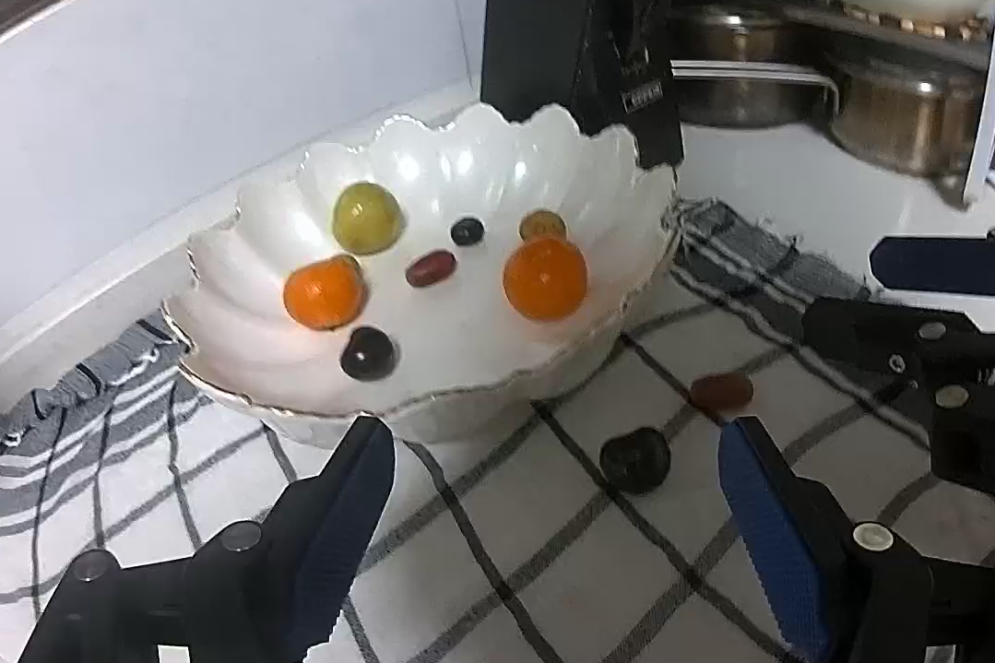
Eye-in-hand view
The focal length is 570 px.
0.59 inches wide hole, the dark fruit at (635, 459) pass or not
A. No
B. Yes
A
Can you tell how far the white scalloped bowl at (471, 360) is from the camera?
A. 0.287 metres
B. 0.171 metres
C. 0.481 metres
A
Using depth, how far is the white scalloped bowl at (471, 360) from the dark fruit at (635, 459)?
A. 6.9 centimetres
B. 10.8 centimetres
B
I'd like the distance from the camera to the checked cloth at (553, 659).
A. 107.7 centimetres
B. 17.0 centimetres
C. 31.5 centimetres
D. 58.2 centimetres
B
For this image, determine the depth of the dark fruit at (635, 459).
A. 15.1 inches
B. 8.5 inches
B
